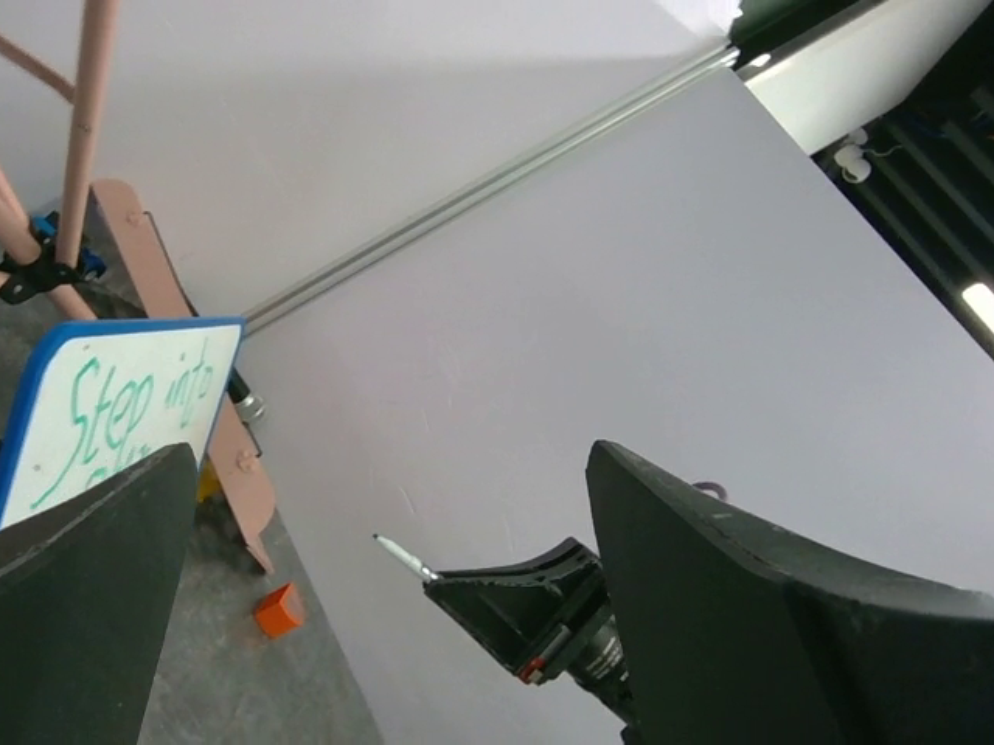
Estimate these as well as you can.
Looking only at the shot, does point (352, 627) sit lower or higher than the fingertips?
lower
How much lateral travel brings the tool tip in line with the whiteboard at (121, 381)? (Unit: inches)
5 in to the left
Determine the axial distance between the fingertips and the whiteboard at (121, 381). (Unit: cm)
about 11 cm
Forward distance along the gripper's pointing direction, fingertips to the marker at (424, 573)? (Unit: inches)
about 5 in
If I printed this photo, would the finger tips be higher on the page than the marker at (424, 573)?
yes
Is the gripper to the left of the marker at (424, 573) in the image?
yes
